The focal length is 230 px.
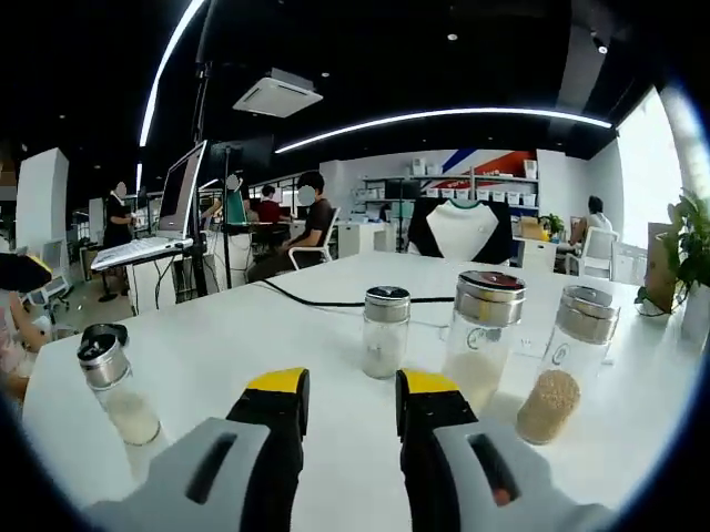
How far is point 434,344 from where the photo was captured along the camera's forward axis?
0.291m

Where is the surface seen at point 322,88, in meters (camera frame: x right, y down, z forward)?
(-0.434, -2.637, 2.726)

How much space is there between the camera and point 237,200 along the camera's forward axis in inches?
61.90

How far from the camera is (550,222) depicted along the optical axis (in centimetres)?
207.1

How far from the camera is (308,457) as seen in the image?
0.128 m

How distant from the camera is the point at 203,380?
0.648ft

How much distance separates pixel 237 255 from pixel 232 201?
0.461 m

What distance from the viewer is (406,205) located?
12.752 feet

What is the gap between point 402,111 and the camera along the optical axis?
3.444 metres

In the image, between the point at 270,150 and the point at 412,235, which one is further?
the point at 270,150

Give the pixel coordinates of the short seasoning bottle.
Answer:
(113, 386)

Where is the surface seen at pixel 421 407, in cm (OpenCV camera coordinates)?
(2.6, 5.3, 7.2)

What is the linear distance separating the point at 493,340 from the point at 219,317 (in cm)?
40.2

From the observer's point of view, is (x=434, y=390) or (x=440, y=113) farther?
(x=440, y=113)

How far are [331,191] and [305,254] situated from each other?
15.055 ft

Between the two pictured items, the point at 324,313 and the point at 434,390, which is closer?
the point at 434,390

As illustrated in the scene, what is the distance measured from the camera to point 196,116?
0.510 m

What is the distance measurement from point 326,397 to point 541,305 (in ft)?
1.555
